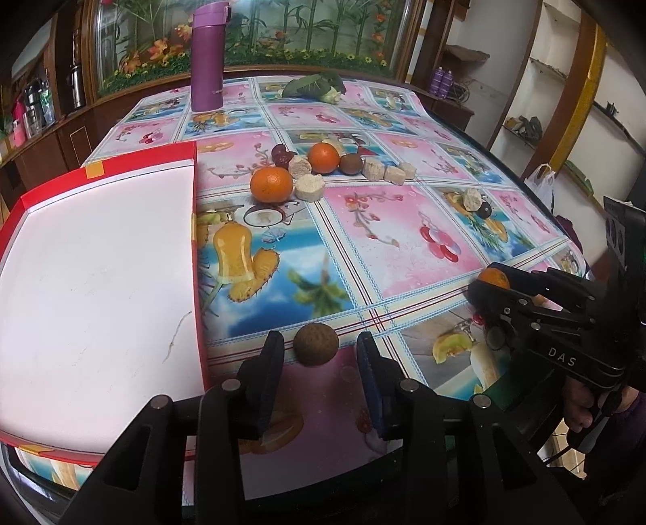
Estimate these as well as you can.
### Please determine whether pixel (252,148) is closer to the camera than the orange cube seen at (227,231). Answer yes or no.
There isn't an orange cube in this view.

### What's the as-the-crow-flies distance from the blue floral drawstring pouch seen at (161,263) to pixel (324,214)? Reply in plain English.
This image doesn't seem to have a blue floral drawstring pouch in it.

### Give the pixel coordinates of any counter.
(403,226)

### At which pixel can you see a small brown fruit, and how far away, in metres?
(315,343), 0.123 m

